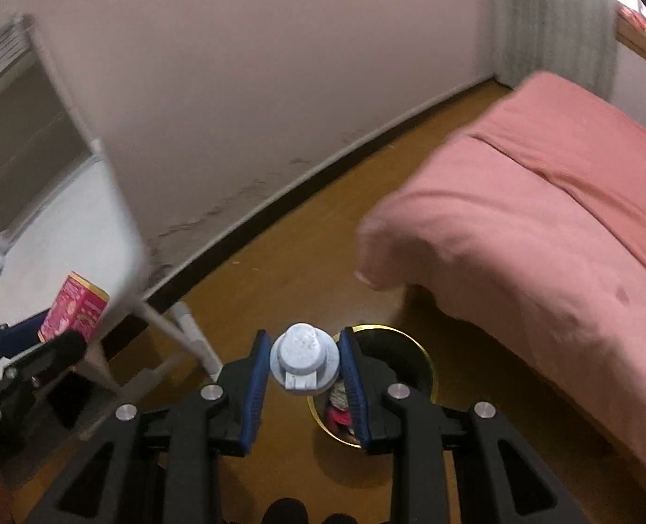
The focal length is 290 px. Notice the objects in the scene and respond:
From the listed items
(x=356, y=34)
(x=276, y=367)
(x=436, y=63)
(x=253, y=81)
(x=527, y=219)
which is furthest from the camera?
(x=436, y=63)

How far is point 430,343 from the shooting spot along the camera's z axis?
2.508 ft

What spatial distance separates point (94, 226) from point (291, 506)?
0.696 metres

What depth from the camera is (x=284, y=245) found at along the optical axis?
41.23 inches

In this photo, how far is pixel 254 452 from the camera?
2.082ft

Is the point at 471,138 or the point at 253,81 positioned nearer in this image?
the point at 471,138

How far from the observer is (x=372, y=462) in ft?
1.940

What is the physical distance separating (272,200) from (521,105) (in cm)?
103.0

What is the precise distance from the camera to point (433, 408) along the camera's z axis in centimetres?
7.3

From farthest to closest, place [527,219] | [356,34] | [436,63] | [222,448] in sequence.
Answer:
1. [436,63]
2. [356,34]
3. [527,219]
4. [222,448]

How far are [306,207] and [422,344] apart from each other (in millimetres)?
695

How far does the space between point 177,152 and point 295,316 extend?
24.07 inches

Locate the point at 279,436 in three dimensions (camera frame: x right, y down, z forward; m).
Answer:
(-0.112, 0.467, 0.659)

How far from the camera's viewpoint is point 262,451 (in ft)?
2.085

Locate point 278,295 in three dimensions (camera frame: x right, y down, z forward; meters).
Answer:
(-0.146, 0.109, 0.924)

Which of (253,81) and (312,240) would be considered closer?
(253,81)

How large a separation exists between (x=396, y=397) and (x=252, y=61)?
2.975ft

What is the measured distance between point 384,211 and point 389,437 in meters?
0.482

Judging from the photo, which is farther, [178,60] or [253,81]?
[253,81]

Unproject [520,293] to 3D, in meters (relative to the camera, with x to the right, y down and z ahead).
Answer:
(0.311, 0.047, 0.370)

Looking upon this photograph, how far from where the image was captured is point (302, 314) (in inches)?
34.46

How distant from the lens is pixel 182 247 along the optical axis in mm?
893

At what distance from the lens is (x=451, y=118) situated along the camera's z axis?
1.508 m
